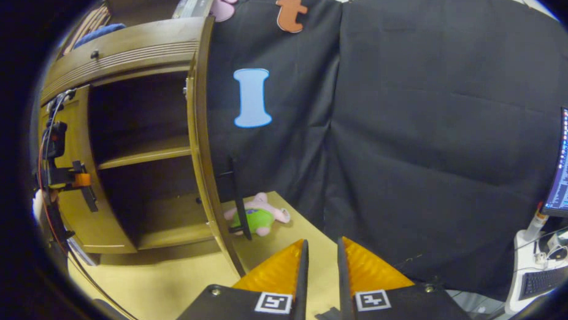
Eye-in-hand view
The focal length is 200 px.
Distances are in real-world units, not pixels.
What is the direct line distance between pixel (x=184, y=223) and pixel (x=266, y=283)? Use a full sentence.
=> Pixel (x=266, y=283) lies at a distance from pixel (x=184, y=223) of about 65.4 centimetres.
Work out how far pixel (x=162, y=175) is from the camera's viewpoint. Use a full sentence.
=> Pixel (x=162, y=175) sits 73.9 centimetres from the camera.
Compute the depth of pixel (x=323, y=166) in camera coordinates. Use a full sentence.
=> The camera sees pixel (x=323, y=166) at a depth of 113.2 centimetres.
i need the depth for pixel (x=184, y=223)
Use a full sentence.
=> Looking through the camera, pixel (x=184, y=223) is about 60.6 centimetres away.
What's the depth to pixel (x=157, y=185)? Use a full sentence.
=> Pixel (x=157, y=185) lies at roughly 73.7 centimetres from the camera.
